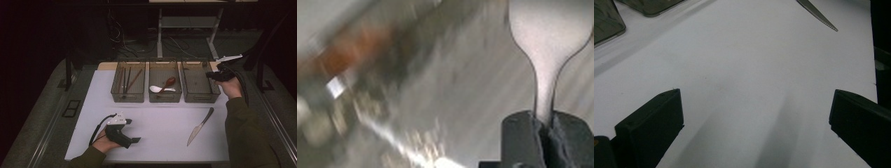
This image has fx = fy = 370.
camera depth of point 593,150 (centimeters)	7.7
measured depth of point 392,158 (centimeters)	22.9
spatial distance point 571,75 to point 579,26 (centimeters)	16.5
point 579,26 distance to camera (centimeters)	9.2
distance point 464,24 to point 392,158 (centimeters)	9.4
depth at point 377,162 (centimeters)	22.9
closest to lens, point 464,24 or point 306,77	point 306,77
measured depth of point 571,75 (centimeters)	24.9
